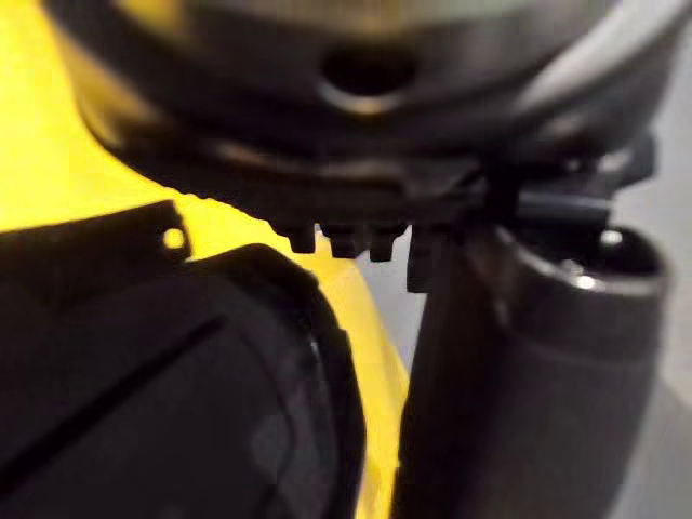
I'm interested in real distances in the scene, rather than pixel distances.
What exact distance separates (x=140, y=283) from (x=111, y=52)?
0.266 ft

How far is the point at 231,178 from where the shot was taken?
5.3 centimetres

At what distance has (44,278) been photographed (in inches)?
3.40

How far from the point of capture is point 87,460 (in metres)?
0.073

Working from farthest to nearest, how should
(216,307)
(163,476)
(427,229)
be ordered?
(216,307)
(163,476)
(427,229)

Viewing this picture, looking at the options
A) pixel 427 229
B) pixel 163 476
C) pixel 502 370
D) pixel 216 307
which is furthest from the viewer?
pixel 216 307

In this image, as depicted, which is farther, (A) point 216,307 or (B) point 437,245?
(A) point 216,307

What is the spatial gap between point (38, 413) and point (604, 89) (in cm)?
12.1

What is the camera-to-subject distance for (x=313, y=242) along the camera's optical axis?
0.099m

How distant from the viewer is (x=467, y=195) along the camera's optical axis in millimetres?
50

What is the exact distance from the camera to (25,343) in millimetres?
74

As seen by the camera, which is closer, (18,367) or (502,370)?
(502,370)

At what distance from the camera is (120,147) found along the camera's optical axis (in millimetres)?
55

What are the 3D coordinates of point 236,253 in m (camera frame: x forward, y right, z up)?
(0.134, -0.052, 0.010)

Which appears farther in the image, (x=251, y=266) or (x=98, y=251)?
(x=251, y=266)

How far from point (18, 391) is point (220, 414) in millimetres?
51

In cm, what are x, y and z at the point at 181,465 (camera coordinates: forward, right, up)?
(9.5, -5.3, -5.5)

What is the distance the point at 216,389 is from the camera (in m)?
0.106

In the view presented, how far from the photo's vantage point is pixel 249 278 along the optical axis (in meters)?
0.131

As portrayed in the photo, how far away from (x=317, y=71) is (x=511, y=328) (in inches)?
1.67

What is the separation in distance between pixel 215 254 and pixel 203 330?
4.3cm

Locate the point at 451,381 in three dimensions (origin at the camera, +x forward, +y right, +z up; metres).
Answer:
(0.053, 0.015, -0.017)
